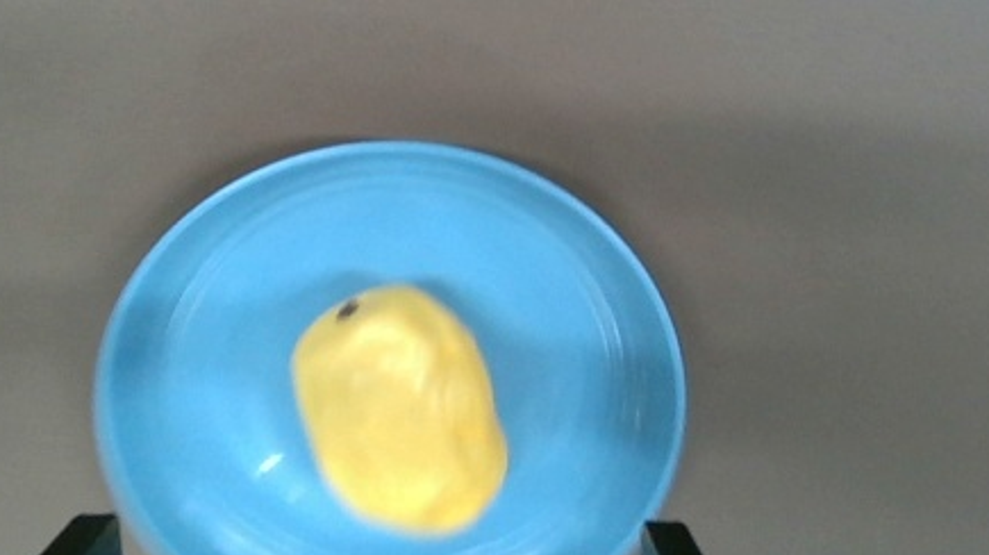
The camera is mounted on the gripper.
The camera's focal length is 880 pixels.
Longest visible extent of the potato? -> approx. 3.3 inches
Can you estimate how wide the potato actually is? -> approx. 2.3 inches
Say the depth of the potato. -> approx. 10.3 inches
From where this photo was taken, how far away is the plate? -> approx. 11.8 inches
